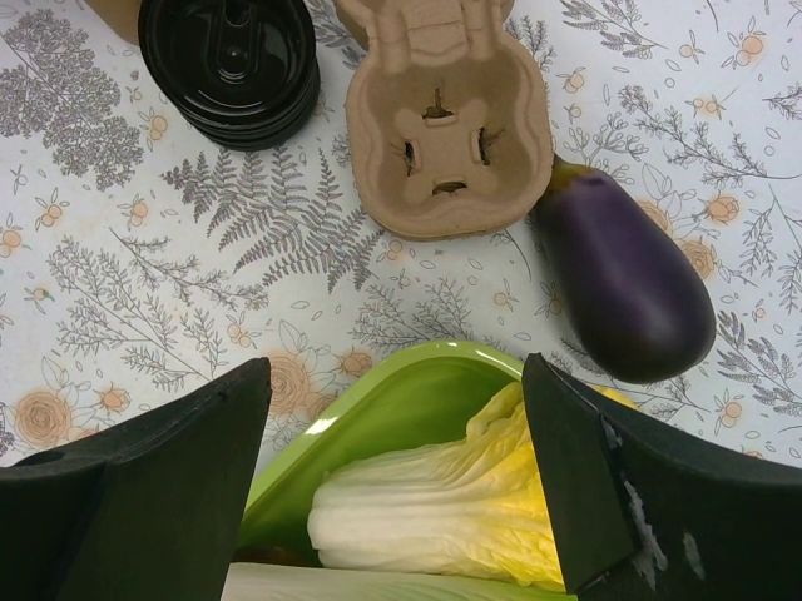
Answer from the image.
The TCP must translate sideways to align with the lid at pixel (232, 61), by 4 inches to the left.
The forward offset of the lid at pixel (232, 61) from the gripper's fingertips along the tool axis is 8 inches.
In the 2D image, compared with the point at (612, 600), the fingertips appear higher.
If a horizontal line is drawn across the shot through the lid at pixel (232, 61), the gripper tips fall below it.
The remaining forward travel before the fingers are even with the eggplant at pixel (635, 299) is 4 inches.
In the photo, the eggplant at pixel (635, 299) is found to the right of the gripper.
